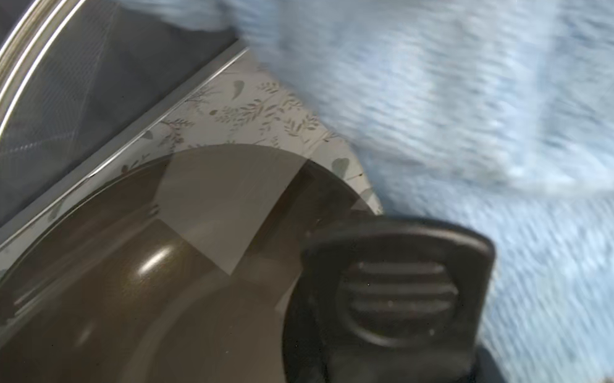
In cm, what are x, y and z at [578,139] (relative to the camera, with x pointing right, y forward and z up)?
(5.2, 7.1, 0.9)

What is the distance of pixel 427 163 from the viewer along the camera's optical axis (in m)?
0.081

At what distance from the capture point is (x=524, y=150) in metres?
0.071

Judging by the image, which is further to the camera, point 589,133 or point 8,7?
point 8,7

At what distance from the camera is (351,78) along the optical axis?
0.276 ft

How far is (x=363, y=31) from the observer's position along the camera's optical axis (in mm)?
81

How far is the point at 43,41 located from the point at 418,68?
0.450 feet

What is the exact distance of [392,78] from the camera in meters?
0.080

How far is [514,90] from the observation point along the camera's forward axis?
6.9 centimetres

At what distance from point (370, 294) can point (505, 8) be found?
56 millimetres

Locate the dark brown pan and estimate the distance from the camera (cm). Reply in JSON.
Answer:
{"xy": [127, 277], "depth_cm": 39.6}

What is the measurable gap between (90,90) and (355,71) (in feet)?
1.561

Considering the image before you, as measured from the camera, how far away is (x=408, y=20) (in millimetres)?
76

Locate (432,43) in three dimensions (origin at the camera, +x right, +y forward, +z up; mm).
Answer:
(24, 74, 27)

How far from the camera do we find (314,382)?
88 mm

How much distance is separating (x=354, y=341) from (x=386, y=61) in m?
0.052

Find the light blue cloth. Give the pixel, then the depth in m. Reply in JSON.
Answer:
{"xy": [448, 52], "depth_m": 0.073}

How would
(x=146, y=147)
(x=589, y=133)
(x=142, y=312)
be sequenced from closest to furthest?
1. (x=589, y=133)
2. (x=142, y=312)
3. (x=146, y=147)

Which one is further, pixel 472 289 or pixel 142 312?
pixel 142 312
